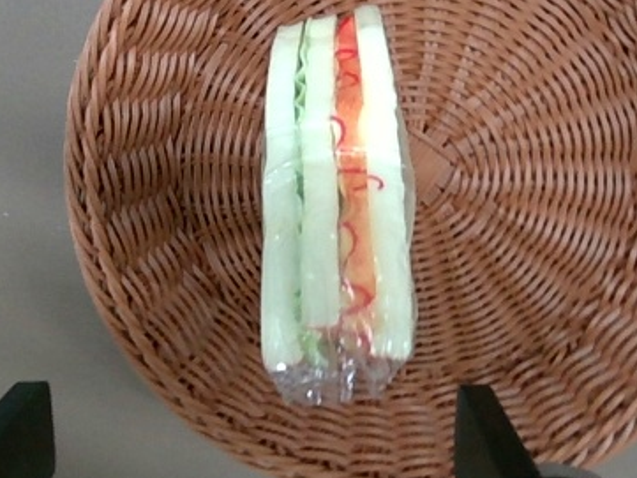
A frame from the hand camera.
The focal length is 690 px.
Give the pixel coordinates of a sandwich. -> <337, 203>
